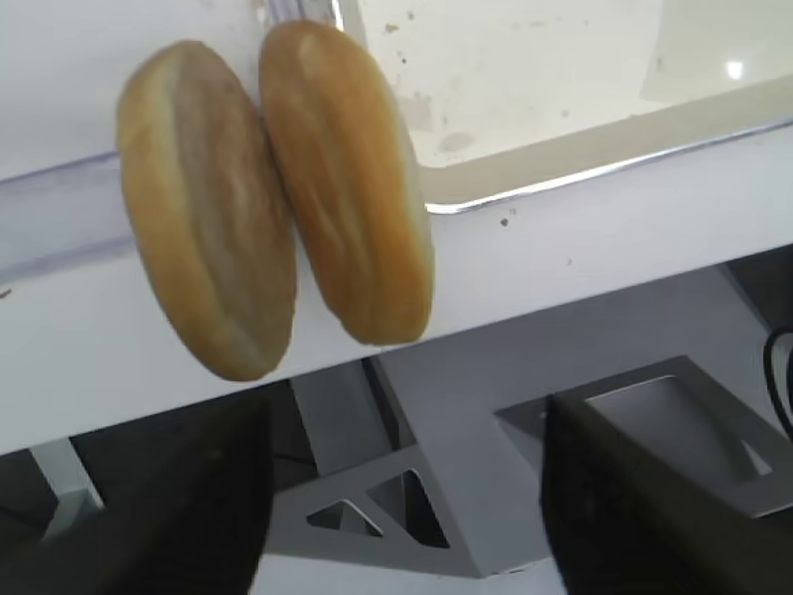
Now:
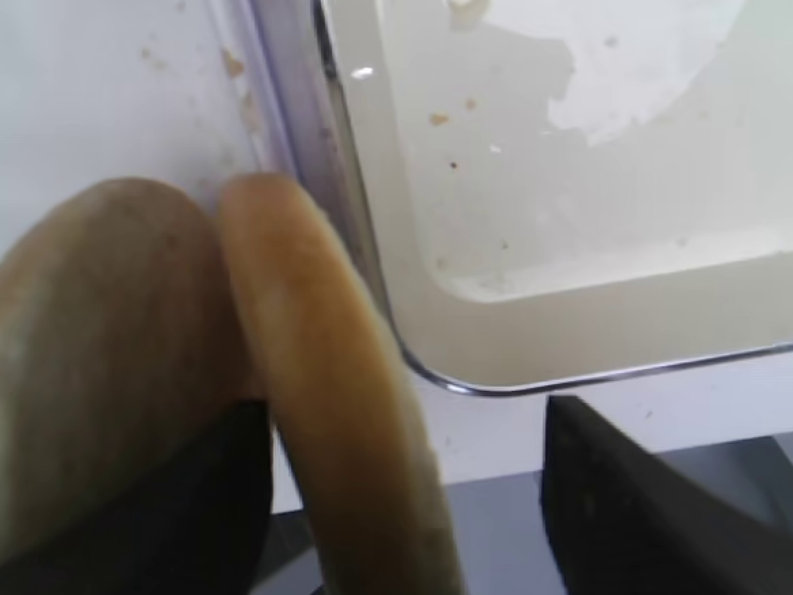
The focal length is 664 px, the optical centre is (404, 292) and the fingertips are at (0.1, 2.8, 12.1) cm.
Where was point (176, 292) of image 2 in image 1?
[234, 118]
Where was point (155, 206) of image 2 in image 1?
[214, 63]
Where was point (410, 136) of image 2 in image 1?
[374, 41]
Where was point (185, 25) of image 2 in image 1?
out of view
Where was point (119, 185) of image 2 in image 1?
[192, 44]
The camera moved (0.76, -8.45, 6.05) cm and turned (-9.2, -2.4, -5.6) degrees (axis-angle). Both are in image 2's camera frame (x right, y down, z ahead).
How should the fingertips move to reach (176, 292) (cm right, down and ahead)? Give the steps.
Same point in image 1: (234, 118)
Lens distortion: small
With the camera's turn undone = (234, 118) rotated by (9.2, 2.4, 5.6) degrees = (278, -15)
Disparity in y = -15 - 292 = -307 px
Pixels from centre = -15 - 292 = -307 px
Depth = (focal length * move down - pixels from centre * move ahead) / disparity = (664 * (-8.45) - (-307) * 6.05) / (-307) = (-5610.8 - (-1857.35)) / (-307) = -3753.45 / (-307) = 12.2 cm
Right of the camera = (x - centre x) * depth / focal length = (176 - 404) * 12.2 / 664 = -4.2 cm
Down from the camera = (y - centre y) * depth / focal length = (292 - 292) * 12.2 / 664 = 0.0 cm
Offset = (right, down, depth) - fingertips = (-4.2, 0.0, 12.2) - (0.1, 2.8, 12.1) = (-4.3, -2.8, 0.1) cm
Between the fingers? no
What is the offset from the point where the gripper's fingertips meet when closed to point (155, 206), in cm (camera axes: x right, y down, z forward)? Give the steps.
Same point in image 1: (214, 63)
Lens distortion: small
With the camera's turn undone = (214, 63) rotated by (9.2, 2.4, 5.6) degrees = (261, -79)
Disparity in y = -79 - 206 = -285 px
Pixels from centre = -79 - 292 = -371 px
Depth = (focal length * move down - pixels from centre * move ahead) / disparity = (664 * (-8.45) - (-371) * 6.05) / (-285) = (-5610.8 - (-2244.55)) / (-285) = -3366.25 / (-285) = 11.8 cm
Right of the camera = (x - centre x) * depth / focal length = (155 - 404) * 11.8 / 664 = -4.4 cm
Down from the camera = (y - centre y) * depth / focal length = (206 - 292) * 11.8 / 664 = -1.5 cm
Offset = (right, down, depth) - fingertips = (-4.4, -1.5, 11.8) - (0.1, 2.8, 12.1) = (-4.5, -4.3, -0.3) cm
Between the fingers? no
